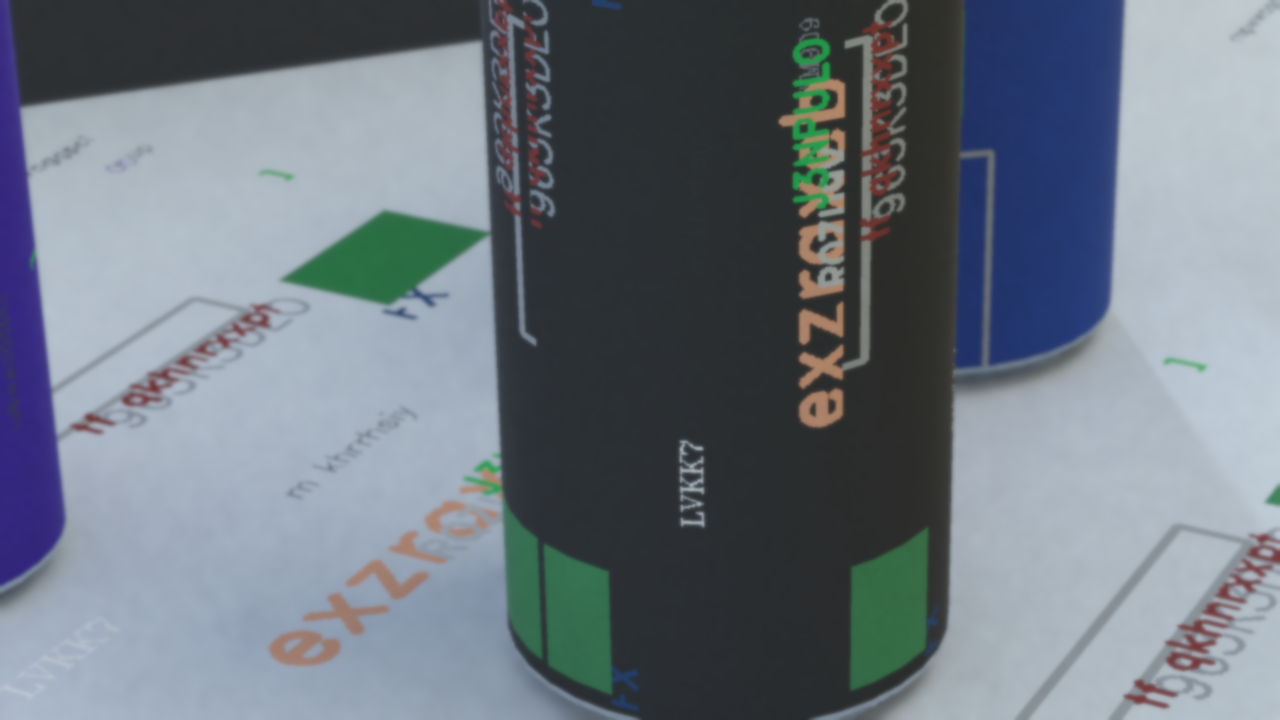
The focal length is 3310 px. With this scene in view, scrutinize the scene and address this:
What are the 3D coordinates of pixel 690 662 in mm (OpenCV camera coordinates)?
(7, 42, 463)

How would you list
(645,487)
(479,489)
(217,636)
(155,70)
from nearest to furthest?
(645,487) → (217,636) → (479,489) → (155,70)

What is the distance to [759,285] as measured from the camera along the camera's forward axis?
43.6cm

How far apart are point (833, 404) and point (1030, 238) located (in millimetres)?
122

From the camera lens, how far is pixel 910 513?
0.465m

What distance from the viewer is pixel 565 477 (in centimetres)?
45.9

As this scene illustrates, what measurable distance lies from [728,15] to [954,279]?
0.064m

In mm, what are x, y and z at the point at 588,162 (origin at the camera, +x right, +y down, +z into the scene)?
(-7, -26, 434)

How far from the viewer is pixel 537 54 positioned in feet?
1.422

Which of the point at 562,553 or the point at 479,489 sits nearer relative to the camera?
the point at 562,553

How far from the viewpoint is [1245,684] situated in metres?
0.484

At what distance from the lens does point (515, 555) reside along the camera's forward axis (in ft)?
1.571

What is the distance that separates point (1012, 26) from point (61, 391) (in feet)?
0.578

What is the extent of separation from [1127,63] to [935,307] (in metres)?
0.264

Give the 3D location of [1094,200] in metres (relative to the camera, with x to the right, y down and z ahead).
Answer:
(0.078, -0.027, 0.567)

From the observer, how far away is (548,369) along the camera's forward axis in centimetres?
45.4

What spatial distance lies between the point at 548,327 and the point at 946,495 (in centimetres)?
6.7

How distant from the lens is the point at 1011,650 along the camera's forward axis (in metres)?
0.493

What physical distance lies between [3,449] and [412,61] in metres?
0.236

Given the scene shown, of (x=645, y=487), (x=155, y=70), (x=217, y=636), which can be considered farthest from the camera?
(x=155, y=70)

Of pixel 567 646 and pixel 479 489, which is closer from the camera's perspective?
pixel 567 646

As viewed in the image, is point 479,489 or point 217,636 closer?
point 217,636

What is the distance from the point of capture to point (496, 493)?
1.774 feet
